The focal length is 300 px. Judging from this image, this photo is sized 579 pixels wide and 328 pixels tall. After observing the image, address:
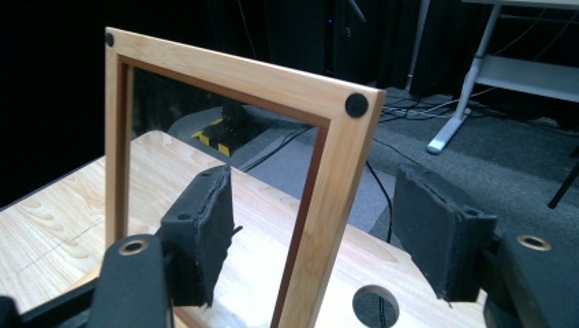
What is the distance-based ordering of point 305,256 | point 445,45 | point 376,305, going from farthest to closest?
point 445,45, point 376,305, point 305,256

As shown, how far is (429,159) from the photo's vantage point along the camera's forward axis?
58.53 inches

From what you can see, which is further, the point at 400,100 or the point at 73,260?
the point at 400,100

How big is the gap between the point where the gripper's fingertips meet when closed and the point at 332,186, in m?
0.032

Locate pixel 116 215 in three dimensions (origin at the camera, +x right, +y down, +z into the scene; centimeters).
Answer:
(-16.2, 4.8, 27.8)

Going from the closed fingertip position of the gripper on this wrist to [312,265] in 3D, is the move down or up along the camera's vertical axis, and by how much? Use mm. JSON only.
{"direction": "down", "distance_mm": 47}

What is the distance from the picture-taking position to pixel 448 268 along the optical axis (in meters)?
0.072

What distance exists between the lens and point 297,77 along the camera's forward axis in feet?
0.467

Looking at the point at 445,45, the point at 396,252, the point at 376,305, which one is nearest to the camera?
the point at 376,305

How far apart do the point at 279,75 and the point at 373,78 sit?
2.105 meters

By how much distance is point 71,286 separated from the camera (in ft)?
1.195

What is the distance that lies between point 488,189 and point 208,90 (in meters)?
1.467

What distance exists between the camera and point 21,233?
1.439ft

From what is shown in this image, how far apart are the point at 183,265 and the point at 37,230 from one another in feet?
1.689

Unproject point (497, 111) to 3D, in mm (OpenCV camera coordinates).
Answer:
(1221, -308, 1723)

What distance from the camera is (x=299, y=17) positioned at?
1397mm

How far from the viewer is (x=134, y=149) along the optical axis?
25.3 cm

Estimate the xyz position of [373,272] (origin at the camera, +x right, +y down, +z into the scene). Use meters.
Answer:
(0.102, 0.131, 0.358)

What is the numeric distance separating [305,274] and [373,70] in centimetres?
207.8

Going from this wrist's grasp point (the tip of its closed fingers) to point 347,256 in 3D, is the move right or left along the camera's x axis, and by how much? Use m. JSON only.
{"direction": "right", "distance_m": 0.065}

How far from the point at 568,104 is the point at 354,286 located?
1902mm

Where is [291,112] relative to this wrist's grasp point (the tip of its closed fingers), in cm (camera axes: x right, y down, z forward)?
(-0.8, -3.2, 3.5)

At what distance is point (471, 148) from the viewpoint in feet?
5.022

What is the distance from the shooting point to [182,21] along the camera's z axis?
131.5 centimetres

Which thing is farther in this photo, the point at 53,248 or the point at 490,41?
the point at 490,41

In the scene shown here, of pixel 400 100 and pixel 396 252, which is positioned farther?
pixel 400 100

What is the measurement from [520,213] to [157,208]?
1.417 m
